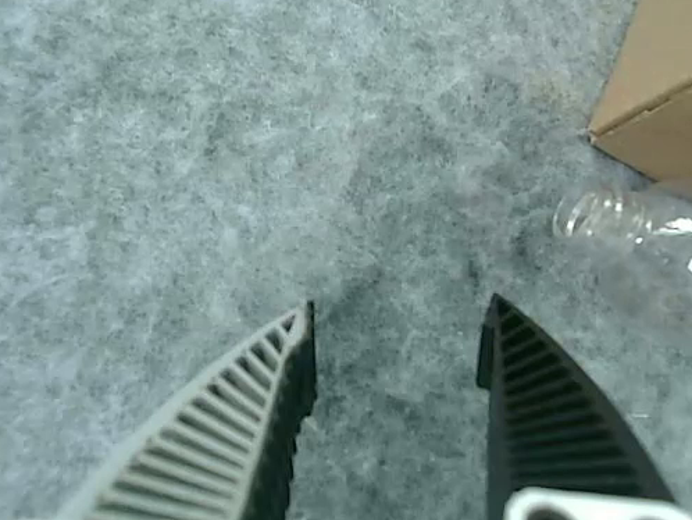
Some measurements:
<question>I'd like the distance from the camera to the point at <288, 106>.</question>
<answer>The camera is 18.0 centimetres from the point at <288, 106>.</answer>
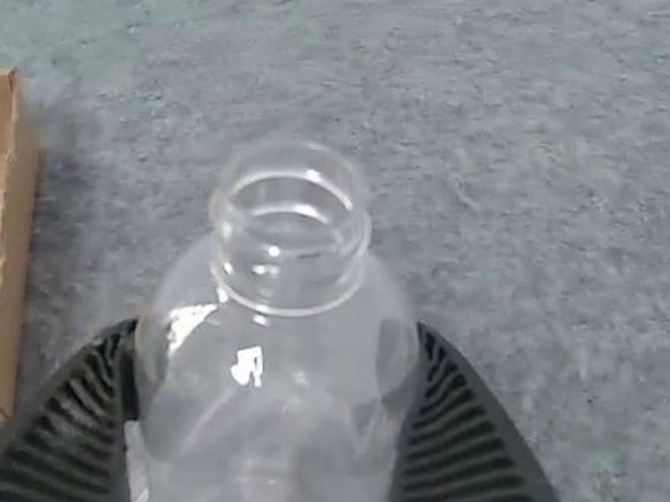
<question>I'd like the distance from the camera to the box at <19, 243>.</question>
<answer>The camera is 29.0 centimetres from the box at <19, 243>.</answer>
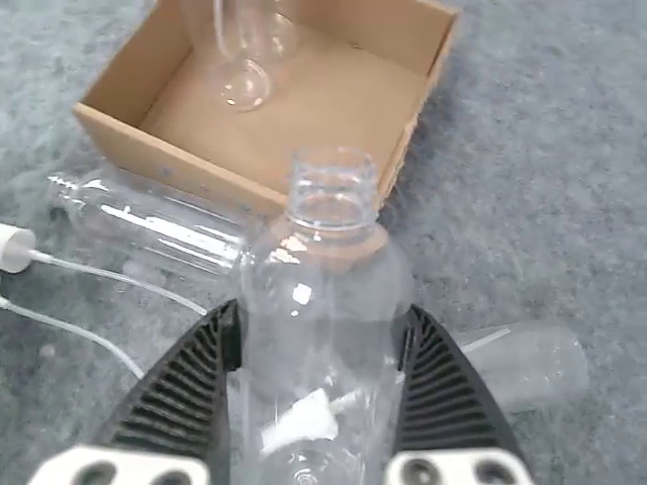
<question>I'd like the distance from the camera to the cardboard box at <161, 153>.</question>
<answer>The camera is 22.0 centimetres from the cardboard box at <161, 153>.</answer>
